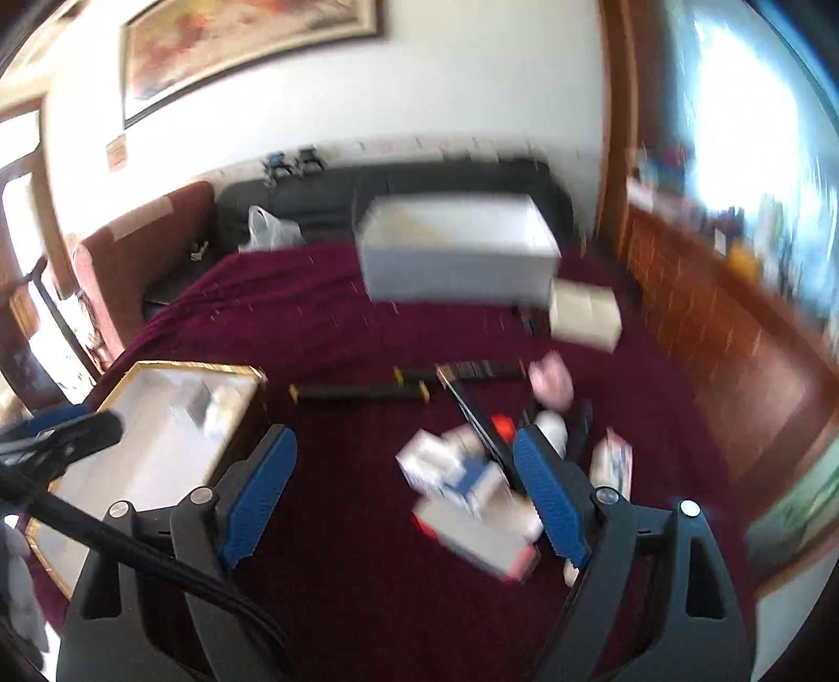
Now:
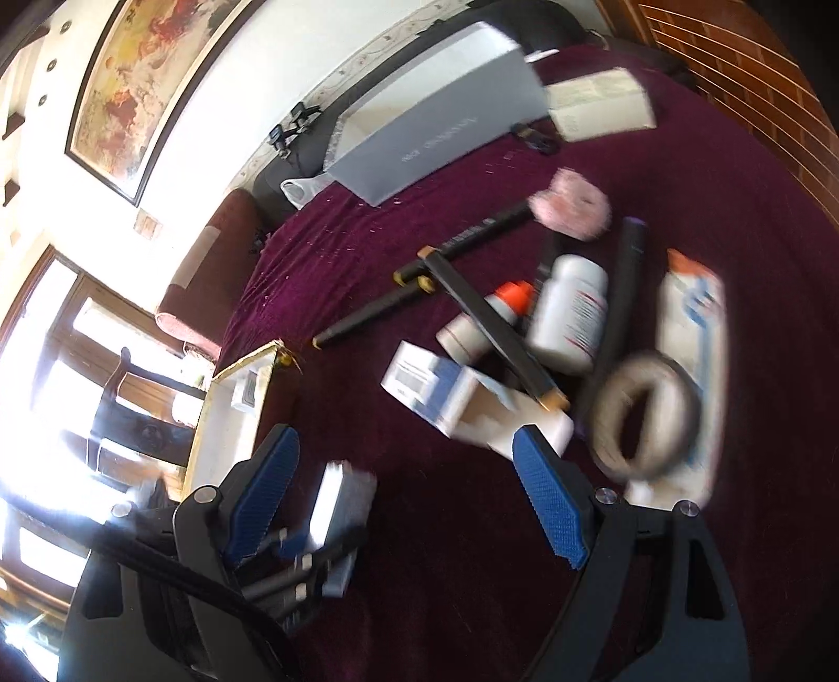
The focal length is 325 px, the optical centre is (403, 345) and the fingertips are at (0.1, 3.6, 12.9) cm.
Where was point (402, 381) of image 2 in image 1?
[425, 460]
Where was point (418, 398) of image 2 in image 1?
[446, 479]
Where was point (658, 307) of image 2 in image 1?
[592, 460]
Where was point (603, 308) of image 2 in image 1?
[563, 451]
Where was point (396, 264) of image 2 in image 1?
[393, 363]
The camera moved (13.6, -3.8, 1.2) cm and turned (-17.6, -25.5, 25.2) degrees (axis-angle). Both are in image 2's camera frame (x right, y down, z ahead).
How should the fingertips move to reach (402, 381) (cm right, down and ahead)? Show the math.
Match in image 1: (425, 460)
Lens distortion: small
Corrected for the turn = (425, 460) rotated by (17.6, 25.5, -25.2) degrees = (609, 311)
Shift in x = 609 - 402 = 207 px
Pixels from centre = 609 - 403 = 206 px
Depth = (focal length · move right - pixels from centre · move ahead) / shift = (325 · 13.6 - 206 · 1.2) / 207 = (4420 - 247.2) / 207 = 4172.8 / 207 = 20.2 cm
Right of the camera = (x - centre x) · depth / focal length = (402 - 403) · 20.2 / 325 = -0.1 cm
Down from the camera = (y - centre y) · depth / focal length = (381 - 345) · 20.2 / 325 = 2.2 cm
Offset = (right, down, depth) - fingertips = (-0.1, 2.2, 20.2) - (0.1, 3.6, 12.9) = (-0.2, -1.4, 7.3) cm
Between the fingers? no
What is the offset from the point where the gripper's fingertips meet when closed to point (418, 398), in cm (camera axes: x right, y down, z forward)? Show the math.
Match in image 1: (446, 479)
Lens distortion: small
Corrected for the turn = (446, 479) rotated by (17.6, 25.5, -25.2) degrees = (643, 320)
Shift in x = 643 - 418 = 225 px
Pixels from centre = 643 - 403 = 240 px
Depth = (focal length · move right - pixels from centre · move ahead) / shift = (325 · 13.6 - 240 · 1.2) / 225 = (4420 - 288) / 225 = 4132 / 225 = 18.4 cm
Right of the camera = (x - centre x) · depth / focal length = (418 - 403) · 18.4 / 325 = 0.8 cm
Down from the camera = (y - centre y) · depth / focal length = (398 - 345) · 18.4 / 325 = 3.0 cm
Offset = (right, down, depth) - fingertips = (0.8, 3.0, 18.4) - (0.1, 3.6, 12.9) = (0.7, -0.6, 5.5) cm
Between the fingers? no
